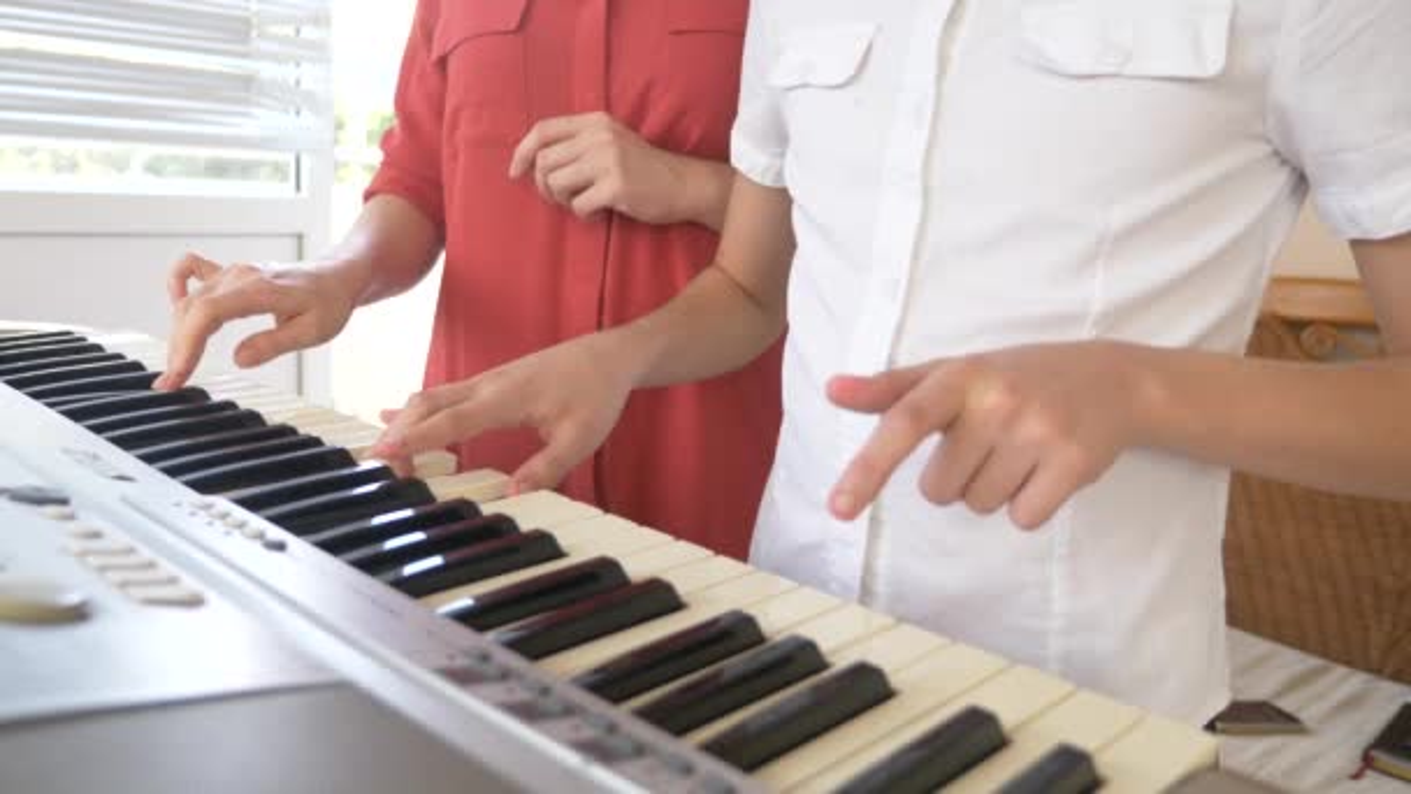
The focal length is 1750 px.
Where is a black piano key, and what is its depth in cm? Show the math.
Position in the image: (734, 686)
Edges: (648, 720), (818, 651)
Size in the image = √((818 - 648)² + (720 - 651)²) = 183 px
True size ≈ 7.0 cm
Distance = focal length × true size / size in the image = 1750 × 7.0 / 183 = 66.9 cm
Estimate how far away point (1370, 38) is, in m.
0.806
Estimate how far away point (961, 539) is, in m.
0.943
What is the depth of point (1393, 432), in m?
0.782
